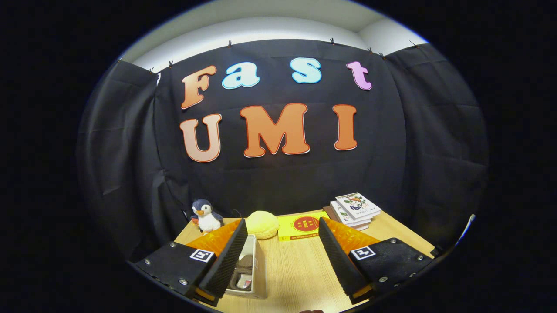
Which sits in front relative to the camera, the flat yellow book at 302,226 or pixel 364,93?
the flat yellow book at 302,226
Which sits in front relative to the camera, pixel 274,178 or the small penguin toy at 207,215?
the small penguin toy at 207,215
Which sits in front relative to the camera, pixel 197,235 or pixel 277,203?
pixel 197,235
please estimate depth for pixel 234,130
about 0.755 m
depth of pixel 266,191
about 0.812 m
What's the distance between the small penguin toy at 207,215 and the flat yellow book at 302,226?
about 0.470 m
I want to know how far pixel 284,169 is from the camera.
about 0.793 m
